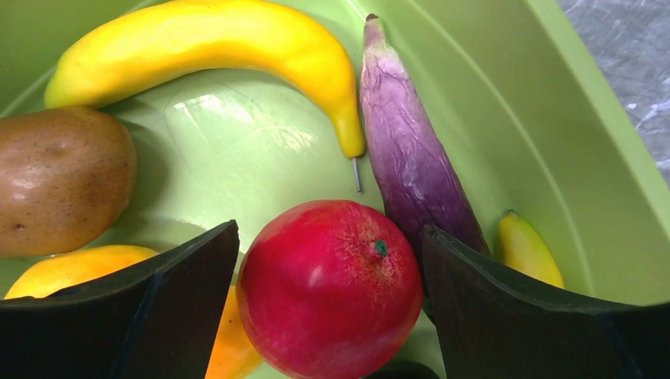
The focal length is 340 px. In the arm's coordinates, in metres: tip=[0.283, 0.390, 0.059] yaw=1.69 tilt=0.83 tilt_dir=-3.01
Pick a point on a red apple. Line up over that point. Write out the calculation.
Red apple: pixel (331, 295)
Going straight down, the gripper lands at: (328, 230)
Error right in the picture ≈ 0.003 m
Error up in the picture ≈ -0.017 m
Picture right, in the arm's axes = (cos(yaw), sin(yaw)) = (cos(1.69), sin(1.69)) = (-0.119, 0.993)
Picture up, in the arm's axes = (-sin(yaw), cos(yaw)) = (-0.993, -0.119)
Move = error right × picture right + error up × picture up = 0.003 × (-0.119, 0.993) + (-0.017) × (-0.993, -0.119) = (0.017, 0.005) m
Goal = tip + move = (0.283, 0.390) + (0.017, 0.005) = (0.300, 0.395) m
Distance to move = √(0.017² + 0.005²) = 0.018 m
Already lined up (within 0.02 m)? 0.018 < 0.02, so yes
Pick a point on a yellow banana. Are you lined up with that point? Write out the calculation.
Yellow banana: pixel (526, 257)
Going straight down, the gripper lands at: (328, 230)
Error right in the picture ≈ 0.098 m
Error up in the picture ≈ -0.017 m
Picture right, in the arm's axes = (cos(yaw), sin(yaw)) = (cos(1.69), sin(1.69)) = (-0.119, 0.993)
Picture up, in the arm's axes = (-sin(yaw), cos(yaw)) = (-0.993, -0.119)
Move = error right × picture right + error up × picture up = 0.098 × (-0.119, 0.993) + (-0.017) × (-0.993, -0.119) = (0.005, 0.099) m
Goal = tip + move = (0.283, 0.390) + (0.005, 0.099) = (0.288, 0.489) m
Distance to move = √(0.005² + 0.099²) = 0.099 m
Lined up (within 0.02 m)? 0.099 ≥ 0.02, so no
